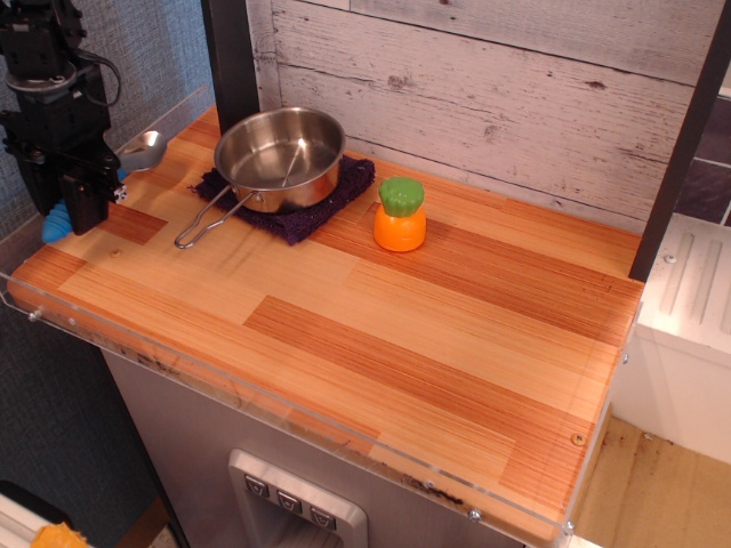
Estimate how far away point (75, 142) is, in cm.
44.9
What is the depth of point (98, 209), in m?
0.484
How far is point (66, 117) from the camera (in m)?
0.434
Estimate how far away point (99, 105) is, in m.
0.455
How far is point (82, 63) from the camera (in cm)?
43.9
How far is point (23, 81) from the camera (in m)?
0.412
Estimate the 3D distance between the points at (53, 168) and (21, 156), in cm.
2.1
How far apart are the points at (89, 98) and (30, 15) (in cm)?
5.9
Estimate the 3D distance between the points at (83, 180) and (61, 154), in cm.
2.1
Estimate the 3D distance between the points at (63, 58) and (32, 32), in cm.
2.7
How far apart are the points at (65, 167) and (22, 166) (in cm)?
3.2
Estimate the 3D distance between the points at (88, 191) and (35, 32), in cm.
10.4
